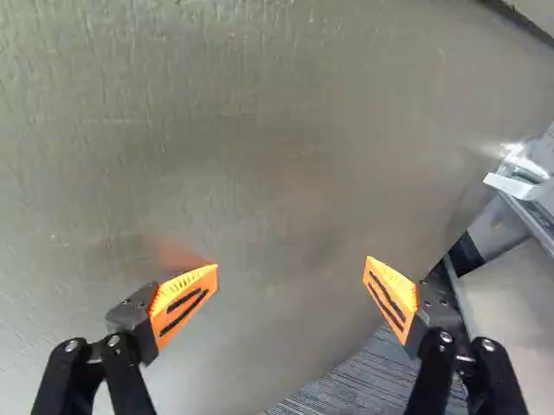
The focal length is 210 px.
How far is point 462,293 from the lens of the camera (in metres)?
1.194

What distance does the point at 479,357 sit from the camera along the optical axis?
96 mm

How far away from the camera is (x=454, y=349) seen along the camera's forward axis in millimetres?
97

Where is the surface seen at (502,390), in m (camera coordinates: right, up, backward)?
(0.088, -0.070, -0.078)

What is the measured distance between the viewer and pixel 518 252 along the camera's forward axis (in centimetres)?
99.7

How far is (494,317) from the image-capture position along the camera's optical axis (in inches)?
38.36

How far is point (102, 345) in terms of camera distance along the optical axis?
0.098 metres

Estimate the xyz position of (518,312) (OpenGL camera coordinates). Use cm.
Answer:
(104.3, -43.1, -88.3)

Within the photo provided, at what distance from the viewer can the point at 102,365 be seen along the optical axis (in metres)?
0.097

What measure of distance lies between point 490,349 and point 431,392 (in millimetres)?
39

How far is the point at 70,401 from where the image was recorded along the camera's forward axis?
3.01 inches

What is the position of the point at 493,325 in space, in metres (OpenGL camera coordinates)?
(1.007, -0.526, -0.961)

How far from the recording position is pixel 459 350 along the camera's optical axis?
9.9 cm
